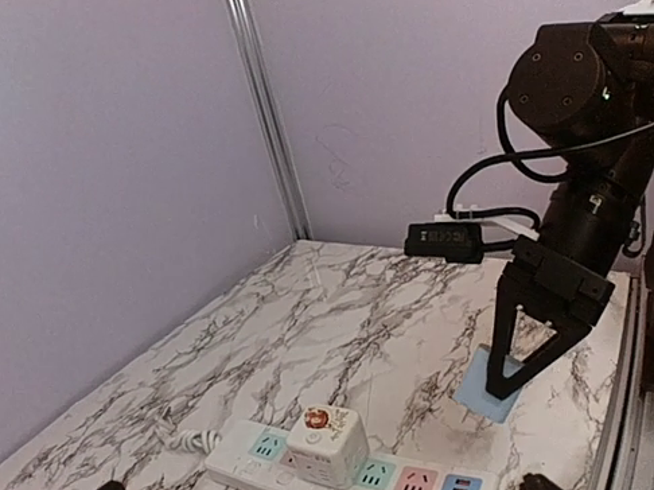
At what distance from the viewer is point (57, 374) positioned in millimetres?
624

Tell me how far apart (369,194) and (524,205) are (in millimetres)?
319

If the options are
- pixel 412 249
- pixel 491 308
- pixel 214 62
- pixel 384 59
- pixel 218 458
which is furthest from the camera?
pixel 214 62

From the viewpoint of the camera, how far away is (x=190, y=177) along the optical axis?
82.5 cm

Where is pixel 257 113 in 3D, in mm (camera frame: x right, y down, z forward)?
(-149, -284, 951)

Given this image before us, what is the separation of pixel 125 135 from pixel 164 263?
240mm

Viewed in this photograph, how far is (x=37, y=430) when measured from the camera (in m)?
0.587

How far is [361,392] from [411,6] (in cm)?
61.4

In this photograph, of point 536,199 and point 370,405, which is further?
point 536,199

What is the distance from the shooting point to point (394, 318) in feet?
2.186

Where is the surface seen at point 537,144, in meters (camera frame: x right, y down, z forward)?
(0.342, -0.166, 0.676)

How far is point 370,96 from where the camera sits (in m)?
0.819

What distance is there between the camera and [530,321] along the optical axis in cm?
57.6

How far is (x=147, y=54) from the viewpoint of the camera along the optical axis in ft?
2.387

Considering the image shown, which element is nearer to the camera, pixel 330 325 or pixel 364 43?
pixel 330 325

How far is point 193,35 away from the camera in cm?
80.2

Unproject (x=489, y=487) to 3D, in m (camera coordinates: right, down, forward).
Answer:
(0.142, 0.209, 0.339)

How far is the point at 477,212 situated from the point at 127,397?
594 millimetres

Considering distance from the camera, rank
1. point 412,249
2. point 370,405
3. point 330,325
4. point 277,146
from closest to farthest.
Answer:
point 412,249 < point 370,405 < point 330,325 < point 277,146

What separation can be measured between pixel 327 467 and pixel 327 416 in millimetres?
48

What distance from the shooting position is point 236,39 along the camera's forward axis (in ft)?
2.911

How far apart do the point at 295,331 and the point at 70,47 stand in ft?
1.943

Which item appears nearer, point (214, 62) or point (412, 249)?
point (412, 249)
